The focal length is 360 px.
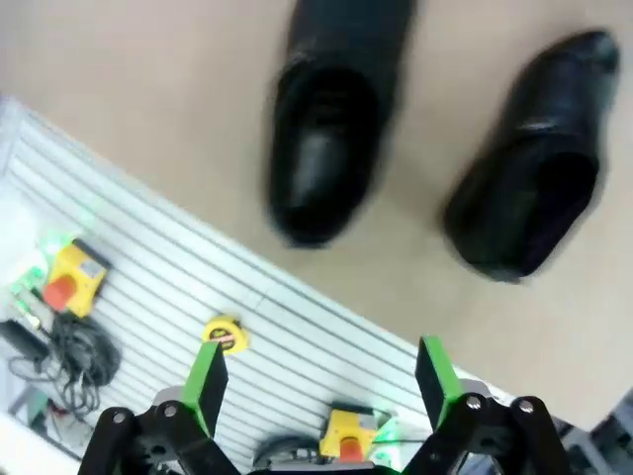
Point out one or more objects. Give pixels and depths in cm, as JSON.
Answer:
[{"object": "yellow box", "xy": [70, 277], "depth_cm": 41.4}]

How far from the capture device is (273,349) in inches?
20.60

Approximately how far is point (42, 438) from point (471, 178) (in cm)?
91.9

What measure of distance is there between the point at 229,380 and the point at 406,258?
37.8 centimetres

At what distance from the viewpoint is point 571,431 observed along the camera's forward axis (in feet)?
5.29

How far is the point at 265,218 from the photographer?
31.1cm

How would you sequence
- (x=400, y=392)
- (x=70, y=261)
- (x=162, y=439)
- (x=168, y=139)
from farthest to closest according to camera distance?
(x=400, y=392)
(x=70, y=261)
(x=168, y=139)
(x=162, y=439)

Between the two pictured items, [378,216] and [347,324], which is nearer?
[378,216]

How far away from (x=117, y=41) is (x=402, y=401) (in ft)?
2.08

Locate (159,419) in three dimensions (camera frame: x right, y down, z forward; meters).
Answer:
(-0.045, 0.051, 0.089)

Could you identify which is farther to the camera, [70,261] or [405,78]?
[70,261]

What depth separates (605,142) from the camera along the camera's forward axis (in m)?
0.28

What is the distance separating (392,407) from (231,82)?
54.3cm

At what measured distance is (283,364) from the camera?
1.750 feet

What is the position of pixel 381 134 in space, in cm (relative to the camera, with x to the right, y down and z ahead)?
(3.7, -6.3, 19.9)

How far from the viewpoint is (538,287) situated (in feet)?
1.10

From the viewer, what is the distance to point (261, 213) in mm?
309

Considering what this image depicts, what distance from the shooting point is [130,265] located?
0.48 meters
